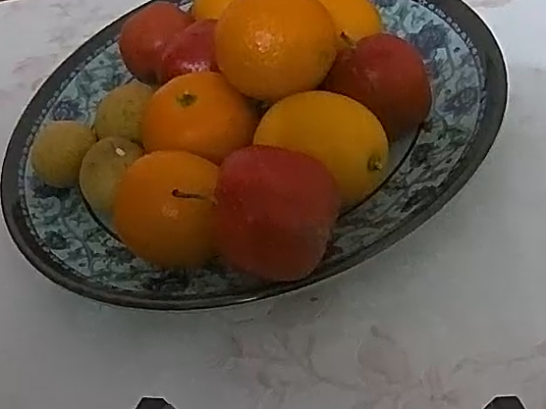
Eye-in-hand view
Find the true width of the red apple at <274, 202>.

Something like 2.7 centimetres.

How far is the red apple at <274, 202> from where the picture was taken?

The red apple at <274, 202> sits about 12.8 centimetres away.

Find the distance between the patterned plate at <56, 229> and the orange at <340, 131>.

My estimate is 9.7 centimetres.

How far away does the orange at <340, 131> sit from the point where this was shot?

Roughly 15.3 centimetres.

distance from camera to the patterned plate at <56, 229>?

It's 18.0 centimetres away.

